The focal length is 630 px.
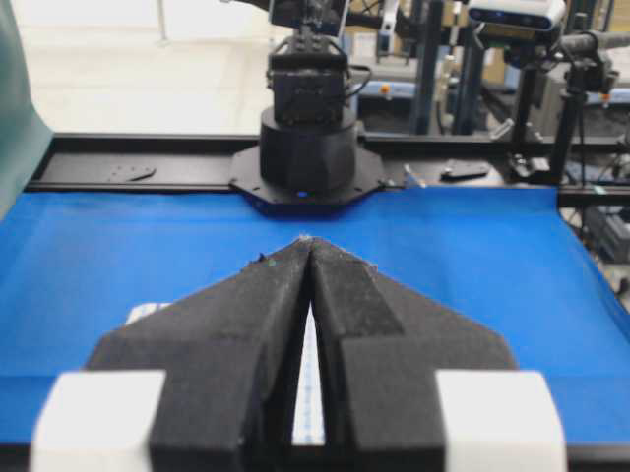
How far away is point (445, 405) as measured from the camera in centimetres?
7.6

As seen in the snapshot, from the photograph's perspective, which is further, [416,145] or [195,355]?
[416,145]

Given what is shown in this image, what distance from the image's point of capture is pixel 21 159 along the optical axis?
2.500ft

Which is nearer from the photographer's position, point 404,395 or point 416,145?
point 404,395

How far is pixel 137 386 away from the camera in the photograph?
0.079 metres

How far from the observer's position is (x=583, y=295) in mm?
629

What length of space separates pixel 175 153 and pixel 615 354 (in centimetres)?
62.5

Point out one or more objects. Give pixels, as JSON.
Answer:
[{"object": "towel", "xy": [307, 383]}]

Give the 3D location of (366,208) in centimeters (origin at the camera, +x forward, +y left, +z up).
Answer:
(77.5, -7.7, 2.9)

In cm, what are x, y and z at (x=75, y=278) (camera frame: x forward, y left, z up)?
(63.8, 23.3, -4.7)

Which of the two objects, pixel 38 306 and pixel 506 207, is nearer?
pixel 38 306

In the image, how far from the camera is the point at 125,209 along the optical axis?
765 millimetres

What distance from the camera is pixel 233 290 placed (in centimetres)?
11.7

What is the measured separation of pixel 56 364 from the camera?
52.9 cm

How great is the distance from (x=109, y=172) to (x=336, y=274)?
77.7 centimetres

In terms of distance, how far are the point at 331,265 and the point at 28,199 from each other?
742 millimetres

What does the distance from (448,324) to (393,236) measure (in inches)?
24.73

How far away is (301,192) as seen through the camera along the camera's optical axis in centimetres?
76.4
